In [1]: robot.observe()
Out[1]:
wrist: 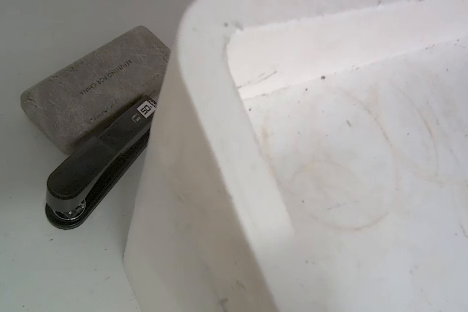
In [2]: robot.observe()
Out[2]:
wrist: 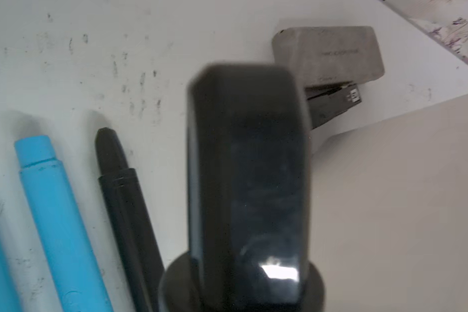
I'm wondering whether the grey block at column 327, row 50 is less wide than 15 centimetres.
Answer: Yes.
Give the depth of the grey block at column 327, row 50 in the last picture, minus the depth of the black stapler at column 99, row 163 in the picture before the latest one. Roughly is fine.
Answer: 11 centimetres.
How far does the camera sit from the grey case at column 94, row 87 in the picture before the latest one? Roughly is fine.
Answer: 34 centimetres.
